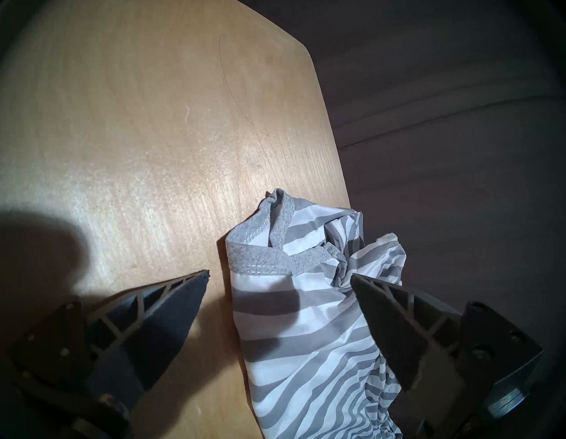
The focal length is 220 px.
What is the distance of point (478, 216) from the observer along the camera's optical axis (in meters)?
0.632

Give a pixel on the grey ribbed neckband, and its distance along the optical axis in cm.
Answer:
(260, 260), 12.3 cm

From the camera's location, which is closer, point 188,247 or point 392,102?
point 188,247

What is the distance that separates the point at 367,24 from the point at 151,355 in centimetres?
100.1

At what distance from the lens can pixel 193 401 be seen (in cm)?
9.8

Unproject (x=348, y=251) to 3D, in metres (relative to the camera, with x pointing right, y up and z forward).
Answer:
(0.083, -0.040, 0.271)

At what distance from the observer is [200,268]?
11.7cm

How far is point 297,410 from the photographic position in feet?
0.524

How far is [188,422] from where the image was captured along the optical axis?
0.092 meters

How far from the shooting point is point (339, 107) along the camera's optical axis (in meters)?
0.791

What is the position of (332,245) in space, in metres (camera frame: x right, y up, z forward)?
(0.053, -0.027, 0.229)

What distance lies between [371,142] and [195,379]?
2.772 feet

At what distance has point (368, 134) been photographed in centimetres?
76.5

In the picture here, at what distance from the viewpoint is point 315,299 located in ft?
0.587

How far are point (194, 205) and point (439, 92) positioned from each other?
2.748ft

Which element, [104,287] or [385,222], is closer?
[104,287]

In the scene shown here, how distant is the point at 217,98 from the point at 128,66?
0.198 ft

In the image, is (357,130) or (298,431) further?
(357,130)
